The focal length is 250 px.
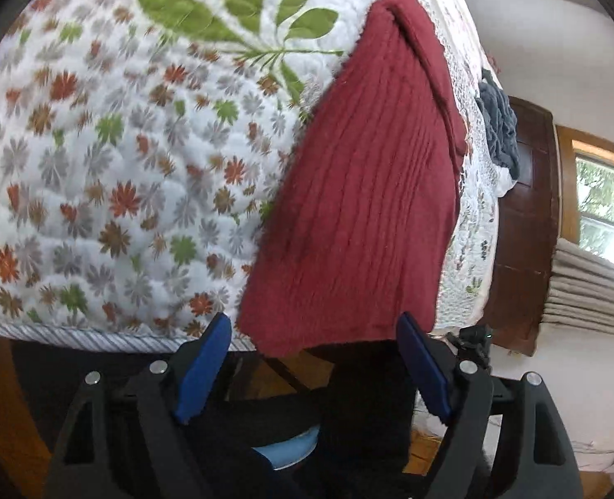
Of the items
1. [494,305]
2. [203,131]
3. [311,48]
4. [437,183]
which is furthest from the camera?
[494,305]

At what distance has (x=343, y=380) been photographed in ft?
1.352

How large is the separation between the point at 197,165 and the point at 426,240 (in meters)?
0.369

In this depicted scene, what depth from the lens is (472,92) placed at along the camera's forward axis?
0.624 m

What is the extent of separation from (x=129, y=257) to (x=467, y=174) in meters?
0.764

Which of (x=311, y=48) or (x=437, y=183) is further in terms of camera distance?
(x=437, y=183)

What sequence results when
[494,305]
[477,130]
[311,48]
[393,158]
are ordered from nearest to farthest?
[311,48]
[393,158]
[477,130]
[494,305]

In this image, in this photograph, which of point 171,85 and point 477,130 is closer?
point 171,85

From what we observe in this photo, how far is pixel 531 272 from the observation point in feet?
3.453

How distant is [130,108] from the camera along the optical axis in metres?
0.072

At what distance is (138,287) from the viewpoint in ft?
0.315

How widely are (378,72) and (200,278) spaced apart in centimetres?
22.8

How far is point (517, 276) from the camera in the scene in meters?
1.092

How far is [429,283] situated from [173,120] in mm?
439

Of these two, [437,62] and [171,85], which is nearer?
[171,85]

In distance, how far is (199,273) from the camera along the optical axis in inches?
4.87

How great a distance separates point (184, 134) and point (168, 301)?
7.9cm

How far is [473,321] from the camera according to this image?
3.375 ft

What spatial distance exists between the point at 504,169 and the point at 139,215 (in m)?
1.549

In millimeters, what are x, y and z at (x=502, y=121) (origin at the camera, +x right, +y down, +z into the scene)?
(979, -653, 871)

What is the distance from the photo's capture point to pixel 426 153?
0.327 metres

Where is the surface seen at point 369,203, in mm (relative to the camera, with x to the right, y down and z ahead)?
(56, -41, 220)

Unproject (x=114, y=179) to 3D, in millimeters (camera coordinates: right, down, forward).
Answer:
(-76, -27, 76)
